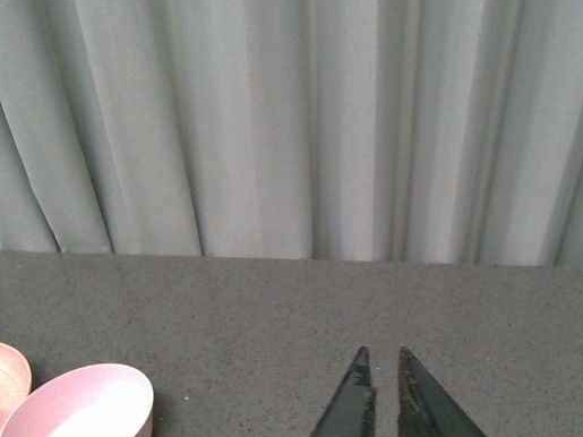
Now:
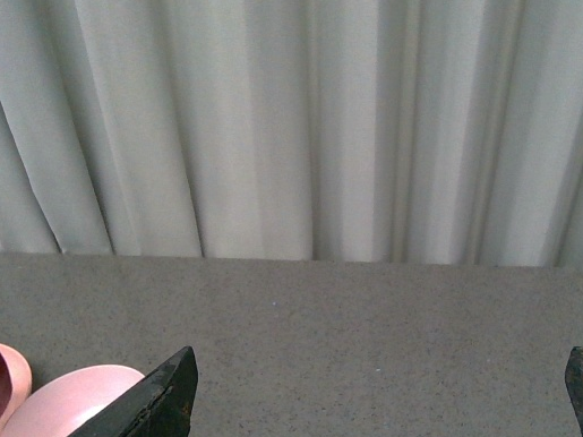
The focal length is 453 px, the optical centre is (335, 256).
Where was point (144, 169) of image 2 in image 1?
[143, 168]
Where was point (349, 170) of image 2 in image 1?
[348, 169]
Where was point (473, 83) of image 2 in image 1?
[473, 82]
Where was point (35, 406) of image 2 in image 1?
[34, 407]
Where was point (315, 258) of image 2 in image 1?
[314, 257]
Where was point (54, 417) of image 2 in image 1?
[54, 415]
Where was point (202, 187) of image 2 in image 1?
[201, 186]
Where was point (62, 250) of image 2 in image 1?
[62, 249]
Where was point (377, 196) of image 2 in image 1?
[376, 195]
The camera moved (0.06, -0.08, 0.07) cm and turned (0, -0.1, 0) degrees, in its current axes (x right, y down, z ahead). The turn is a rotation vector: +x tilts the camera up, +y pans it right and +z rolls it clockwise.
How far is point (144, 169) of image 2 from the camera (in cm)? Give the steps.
In image 1: (143, 168)
Lens distortion: small
Without the rotation = (143, 168) rotated by (0, 0.1, 0) degrees = (144, 168)
Disparity in y = 168 - 169 = -1 px, too small to triangulate
Estimated depth ~ 62.4 cm
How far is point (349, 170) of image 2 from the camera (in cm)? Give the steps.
In image 1: (348, 169)
Lens distortion: small
Without the rotation = (348, 169) rotated by (0, 0.1, 0) degrees = (349, 169)
Disparity in y = 169 - 170 = -1 px, too small to triangulate
Estimated depth ~ 62.7 cm
